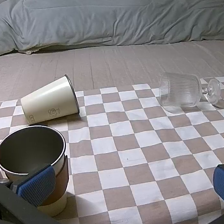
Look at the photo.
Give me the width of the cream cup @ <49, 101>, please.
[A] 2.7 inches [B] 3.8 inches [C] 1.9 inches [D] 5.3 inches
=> A
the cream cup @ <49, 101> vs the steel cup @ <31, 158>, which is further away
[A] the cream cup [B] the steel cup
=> A
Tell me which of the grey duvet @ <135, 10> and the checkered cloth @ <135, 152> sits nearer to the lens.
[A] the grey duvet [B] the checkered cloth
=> B
